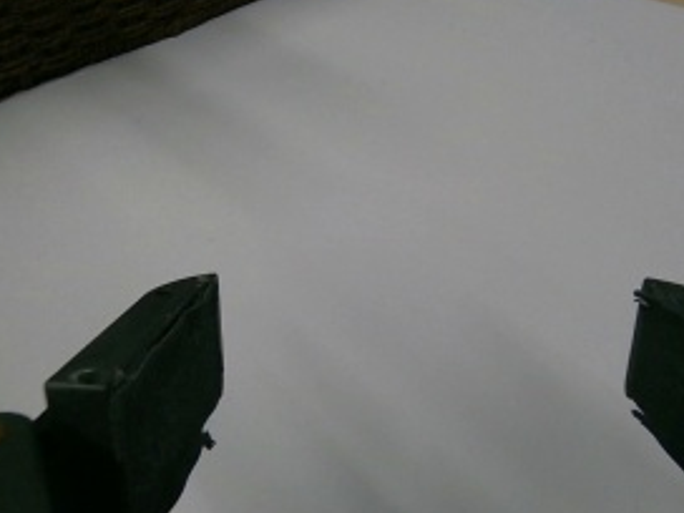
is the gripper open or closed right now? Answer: it's open, with a wide gap between the two fingers.
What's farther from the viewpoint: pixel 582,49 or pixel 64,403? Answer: pixel 582,49
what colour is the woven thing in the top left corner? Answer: dark brown
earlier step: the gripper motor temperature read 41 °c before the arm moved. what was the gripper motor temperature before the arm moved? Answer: 41 °c
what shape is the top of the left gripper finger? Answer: it's wedge-like, narrowing to a pointed tip.
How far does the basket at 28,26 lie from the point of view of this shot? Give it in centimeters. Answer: approximately 33.8 centimeters
